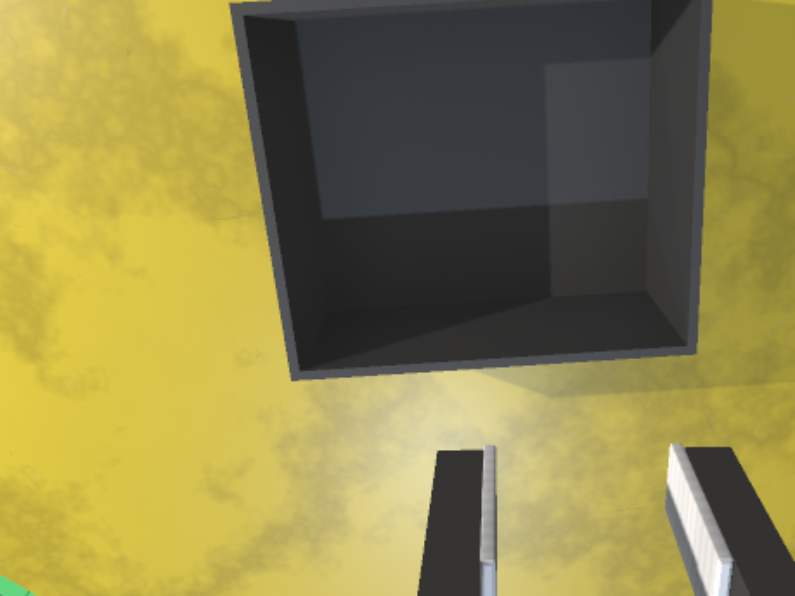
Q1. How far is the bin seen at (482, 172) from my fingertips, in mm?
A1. About 296 mm from the bin seen at (482, 172).

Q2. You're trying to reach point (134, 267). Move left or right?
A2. Left, no doubt.

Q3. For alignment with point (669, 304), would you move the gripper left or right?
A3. Right.

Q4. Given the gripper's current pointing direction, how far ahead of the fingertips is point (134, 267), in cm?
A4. Approximately 29 cm.

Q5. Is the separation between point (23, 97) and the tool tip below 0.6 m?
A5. Yes

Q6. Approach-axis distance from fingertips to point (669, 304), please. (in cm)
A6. 25 cm ahead.

